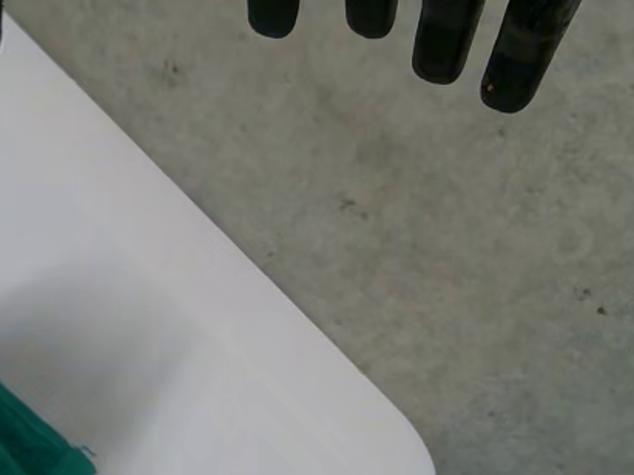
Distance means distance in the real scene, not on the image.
Going straight from the spot at <599, 161> to the spot at <79, 387> covers 46.4 cm.
The spot at <599, 161> has a depth from the camera of 55.0 cm.
The distance between the lens and the spot at <512, 366> is 61.2 cm.
Relative to the camera, the spot at <73, 350> sits at a depth of 31.6 cm.
From the camera's viewpoint, the farther of the spot at <482, 418> and the spot at <79, 387> is the spot at <482, 418>.
The camera sees the spot at <67, 389> at a depth of 29.3 cm.
